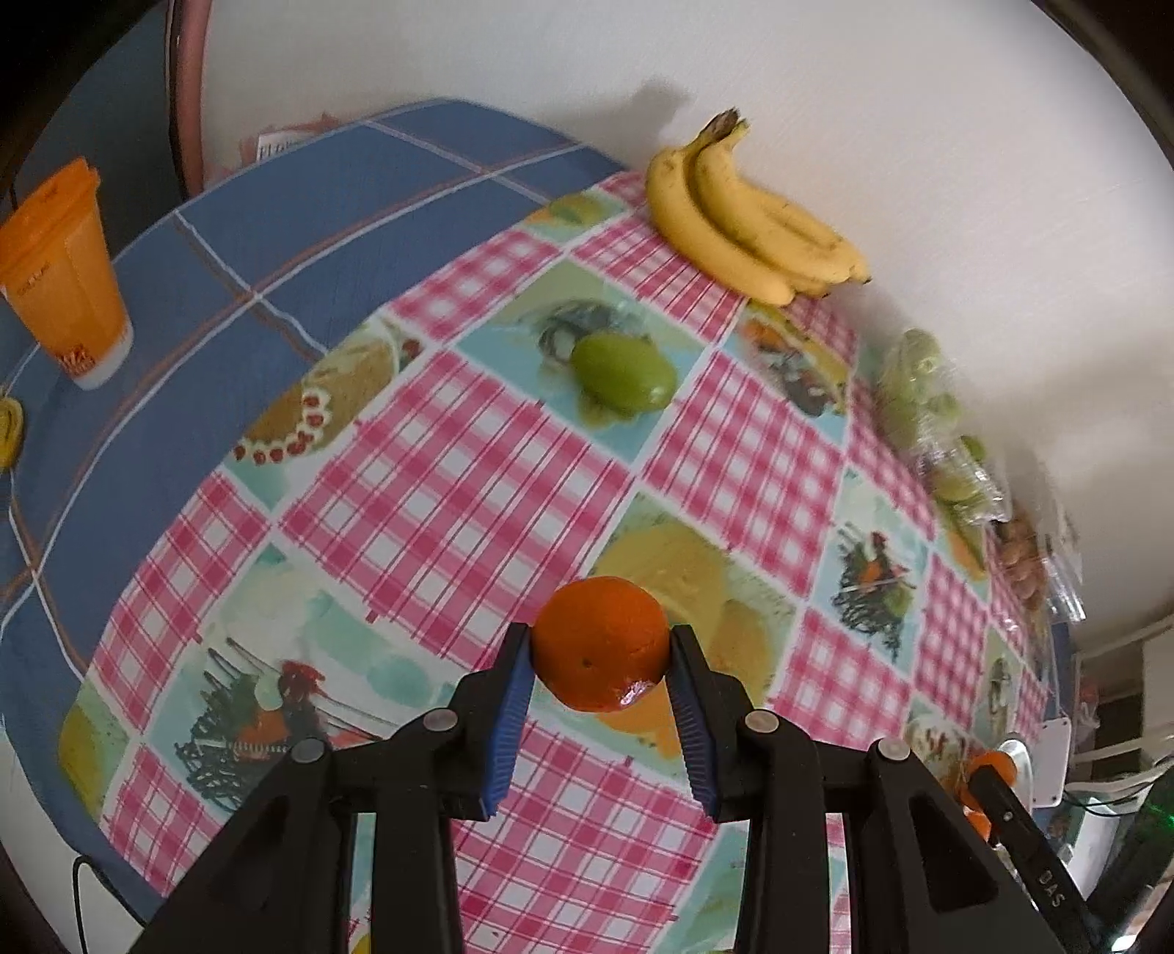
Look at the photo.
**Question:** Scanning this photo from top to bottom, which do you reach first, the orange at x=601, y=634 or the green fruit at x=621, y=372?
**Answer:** The green fruit

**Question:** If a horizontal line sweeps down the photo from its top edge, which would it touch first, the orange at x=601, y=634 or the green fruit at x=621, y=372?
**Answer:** The green fruit

